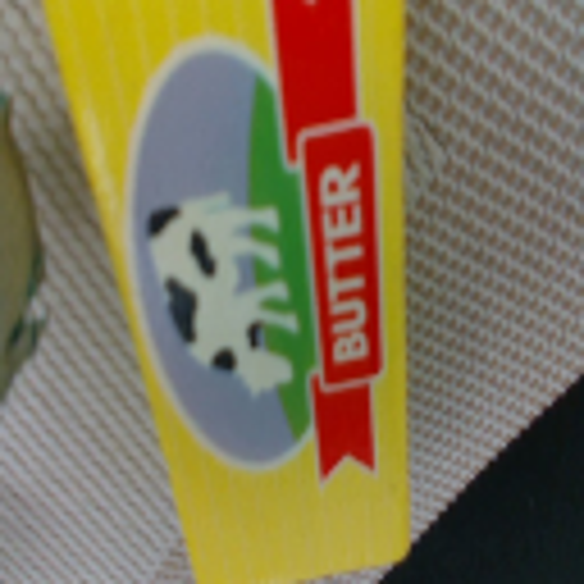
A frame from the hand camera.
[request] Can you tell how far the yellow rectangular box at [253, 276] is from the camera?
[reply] ~69 mm
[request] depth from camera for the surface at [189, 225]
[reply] ~65 mm
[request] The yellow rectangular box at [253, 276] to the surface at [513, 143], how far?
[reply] ~44 mm
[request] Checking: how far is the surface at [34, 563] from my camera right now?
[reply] ~124 mm
